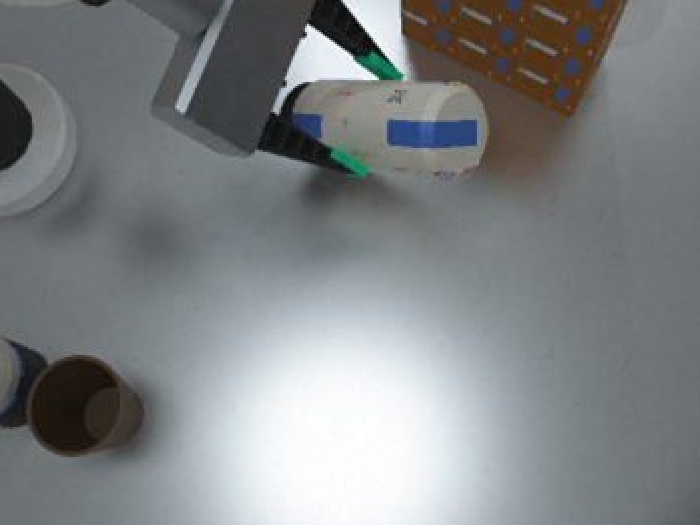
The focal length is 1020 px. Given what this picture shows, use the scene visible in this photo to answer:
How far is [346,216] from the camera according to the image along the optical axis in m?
0.799

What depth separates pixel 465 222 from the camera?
2.598ft

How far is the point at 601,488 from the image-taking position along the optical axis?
2.438ft

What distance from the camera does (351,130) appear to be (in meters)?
0.673

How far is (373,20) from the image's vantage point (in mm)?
834
